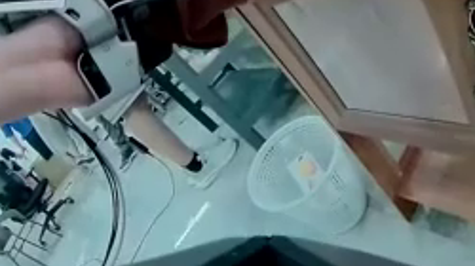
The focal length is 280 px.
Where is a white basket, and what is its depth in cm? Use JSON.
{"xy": [329, 198], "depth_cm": 66.0}
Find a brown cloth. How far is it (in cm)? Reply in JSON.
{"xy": [190, 18], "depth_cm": 26.5}
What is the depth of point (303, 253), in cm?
9.1
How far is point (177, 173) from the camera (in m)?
1.627
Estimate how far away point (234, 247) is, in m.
0.094
